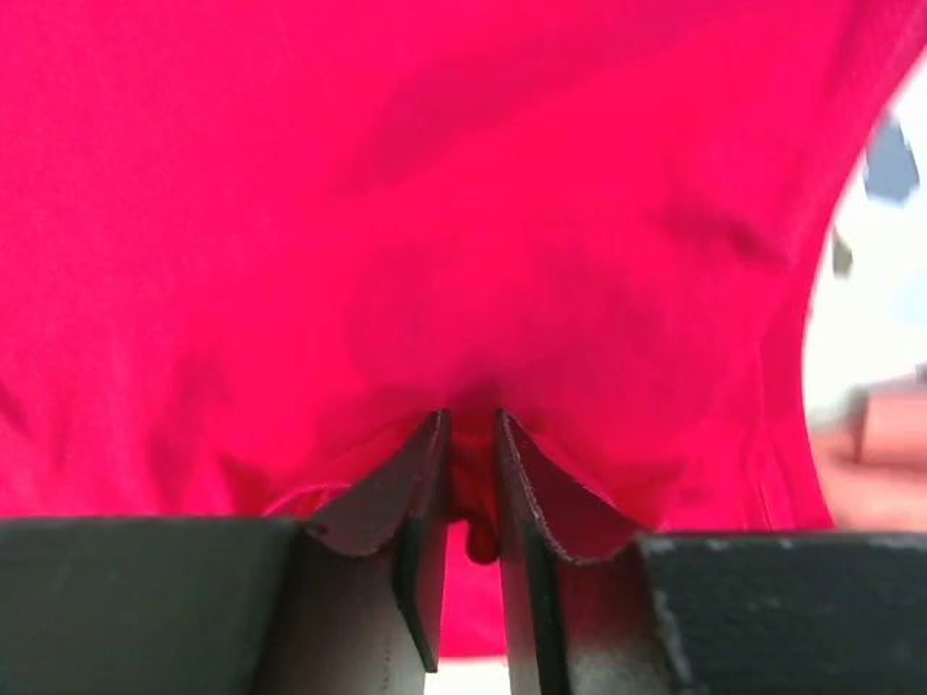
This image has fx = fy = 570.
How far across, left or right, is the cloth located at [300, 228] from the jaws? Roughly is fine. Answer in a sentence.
With respect to the gripper tips, the lateral displacement of the cloth located at [300, 228] is 4 cm left.
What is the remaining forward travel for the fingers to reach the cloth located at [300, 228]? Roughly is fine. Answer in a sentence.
The approach depth from the fingertips to the cloth located at [300, 228] is about 3 cm.
